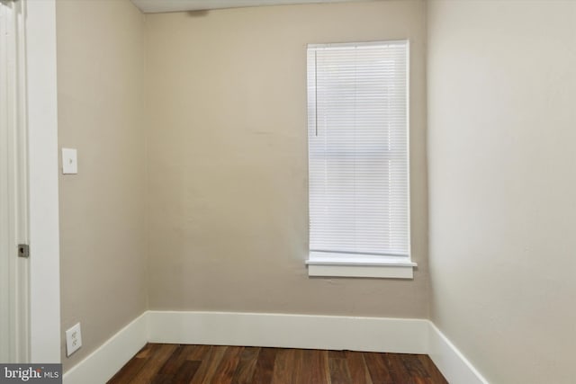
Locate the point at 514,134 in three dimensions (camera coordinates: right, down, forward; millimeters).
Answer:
(856, -218, 1048)

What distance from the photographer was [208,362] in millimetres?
1716

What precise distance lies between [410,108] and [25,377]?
241cm

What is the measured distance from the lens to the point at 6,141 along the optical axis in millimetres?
1128

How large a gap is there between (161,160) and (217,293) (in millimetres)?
1016

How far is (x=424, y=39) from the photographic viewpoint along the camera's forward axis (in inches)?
71.0

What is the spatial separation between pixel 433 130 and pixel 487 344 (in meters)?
1.17

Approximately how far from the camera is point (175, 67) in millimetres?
1941

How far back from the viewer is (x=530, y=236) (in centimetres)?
98

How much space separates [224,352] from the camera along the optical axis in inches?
71.8

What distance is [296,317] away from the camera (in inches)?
73.7

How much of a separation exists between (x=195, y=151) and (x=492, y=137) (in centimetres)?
170

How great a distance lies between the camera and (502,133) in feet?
3.65

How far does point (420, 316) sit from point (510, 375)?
2.42ft

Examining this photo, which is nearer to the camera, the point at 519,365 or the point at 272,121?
the point at 519,365

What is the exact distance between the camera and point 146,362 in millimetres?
1723

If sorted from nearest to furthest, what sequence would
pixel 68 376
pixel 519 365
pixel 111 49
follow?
pixel 519 365, pixel 68 376, pixel 111 49

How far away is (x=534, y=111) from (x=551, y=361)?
0.84m

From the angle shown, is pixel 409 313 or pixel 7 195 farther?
pixel 409 313

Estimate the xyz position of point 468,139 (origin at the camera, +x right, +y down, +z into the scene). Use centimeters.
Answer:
(88, -25, 135)

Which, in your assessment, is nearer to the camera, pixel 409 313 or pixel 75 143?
pixel 75 143

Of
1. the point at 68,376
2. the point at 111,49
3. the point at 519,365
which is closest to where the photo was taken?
the point at 519,365

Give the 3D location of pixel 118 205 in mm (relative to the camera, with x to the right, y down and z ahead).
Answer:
(-1043, 83, 1704)
